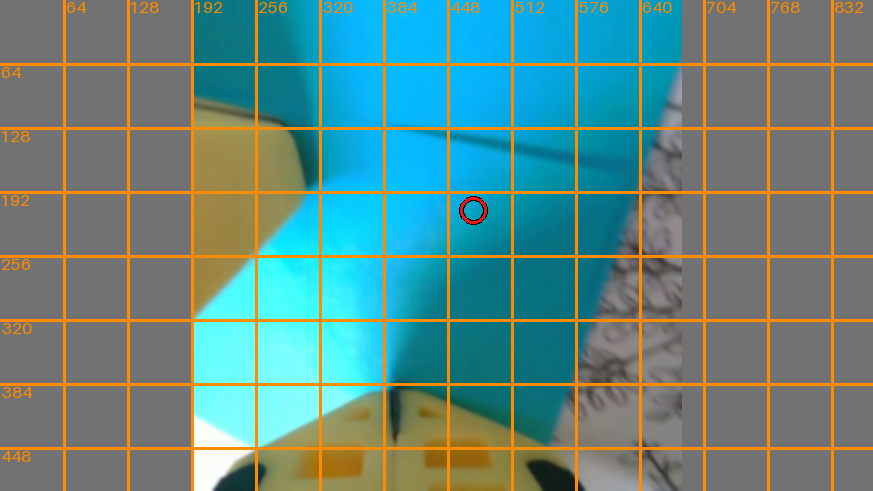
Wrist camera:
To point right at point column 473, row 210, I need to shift 0.5 inches to the right and 1.9 inches up.
